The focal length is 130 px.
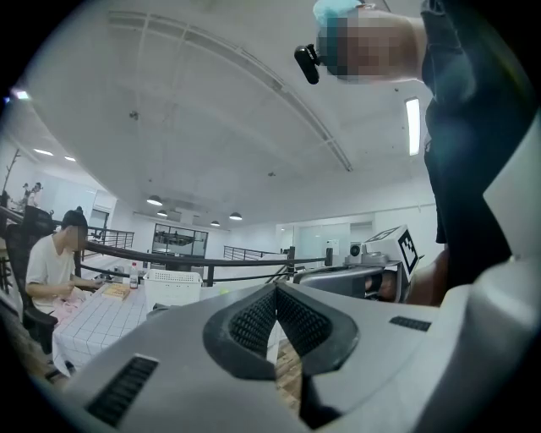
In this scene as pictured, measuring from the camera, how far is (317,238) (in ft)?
17.737

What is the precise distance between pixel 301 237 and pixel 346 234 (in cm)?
203.6

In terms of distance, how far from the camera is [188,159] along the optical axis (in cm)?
330.9

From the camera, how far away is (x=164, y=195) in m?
5.303

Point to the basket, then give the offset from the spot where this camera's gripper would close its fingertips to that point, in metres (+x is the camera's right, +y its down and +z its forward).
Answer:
(173, 286), offset (-0.562, 0.336, 0.457)

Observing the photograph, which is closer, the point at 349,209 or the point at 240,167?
the point at 349,209

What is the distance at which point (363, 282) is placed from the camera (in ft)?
0.432

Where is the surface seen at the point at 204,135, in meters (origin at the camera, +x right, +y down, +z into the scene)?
(-1.608, -1.959, 2.530)

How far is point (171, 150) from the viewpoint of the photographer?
2846mm

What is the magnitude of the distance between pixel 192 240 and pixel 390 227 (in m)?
8.396

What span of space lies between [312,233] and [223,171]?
444.4cm

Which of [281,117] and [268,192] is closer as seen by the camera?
[281,117]

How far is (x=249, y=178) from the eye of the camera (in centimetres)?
435.1

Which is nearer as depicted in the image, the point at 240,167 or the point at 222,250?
the point at 240,167

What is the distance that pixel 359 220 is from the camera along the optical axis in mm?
4240

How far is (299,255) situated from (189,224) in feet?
18.821

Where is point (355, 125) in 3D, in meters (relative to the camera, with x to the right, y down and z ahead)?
(1.621, -1.785, 1.884)

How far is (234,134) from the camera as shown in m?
2.521
